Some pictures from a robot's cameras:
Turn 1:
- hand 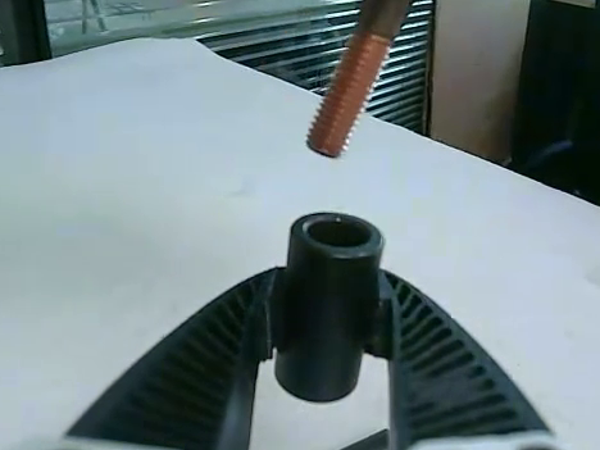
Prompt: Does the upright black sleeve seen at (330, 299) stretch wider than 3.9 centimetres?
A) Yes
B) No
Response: B

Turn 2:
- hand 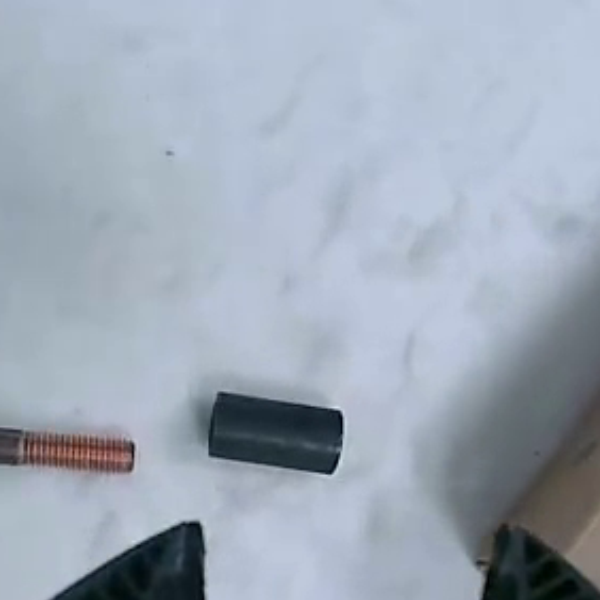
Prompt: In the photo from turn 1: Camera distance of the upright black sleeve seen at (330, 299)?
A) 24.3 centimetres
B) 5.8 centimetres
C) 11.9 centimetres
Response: C

